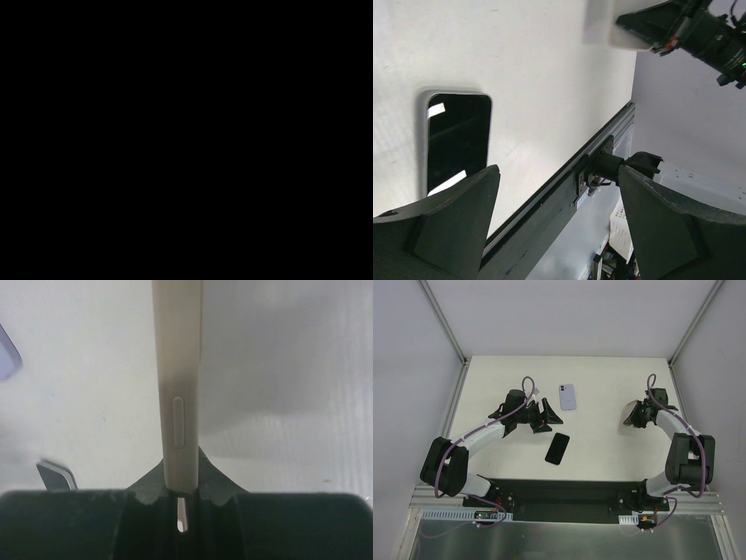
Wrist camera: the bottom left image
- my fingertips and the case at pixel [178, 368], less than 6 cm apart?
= nope
